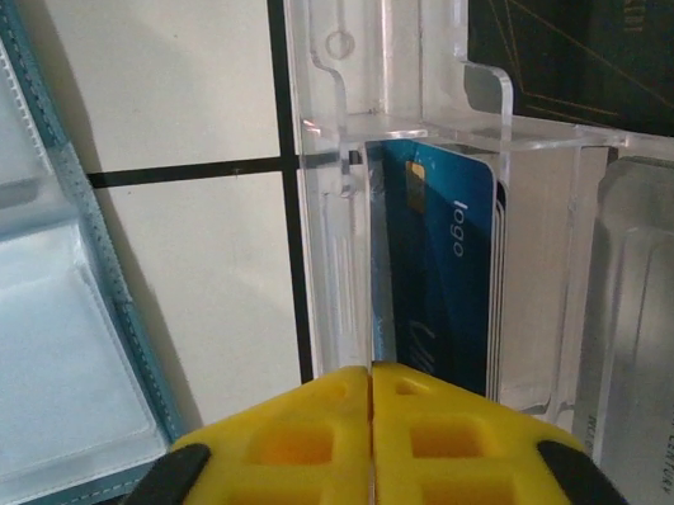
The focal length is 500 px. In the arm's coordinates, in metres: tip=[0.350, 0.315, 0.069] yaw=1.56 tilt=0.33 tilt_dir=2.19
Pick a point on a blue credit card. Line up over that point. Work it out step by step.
Blue credit card: pixel (441, 203)
Where the gripper would land: (315, 277)
Error right in the picture ≈ 0.020 m
Error up in the picture ≈ 0.030 m
Picture right, in the arm's axes = (cos(yaw), sin(yaw)) = (cos(1.56), sin(1.56)) = (0.011, 1.000)
Picture up, in the arm's axes = (-sin(yaw), cos(yaw)) = (-1.000, 0.011)
Move = error right × picture right + error up × picture up = 0.020 × (0.011, 1.000) + 0.030 × (-1.000, 0.011) = (-0.030, 0.020) m
New position = tip + move = (0.350, 0.315) + (-0.030, 0.020) = (0.320, 0.335) m
Distance to move = √((-0.030)² + 0.020²) = 0.036 m
Lined up before the move (within 0.02 m)? 0.036 ≥ 0.02, so no
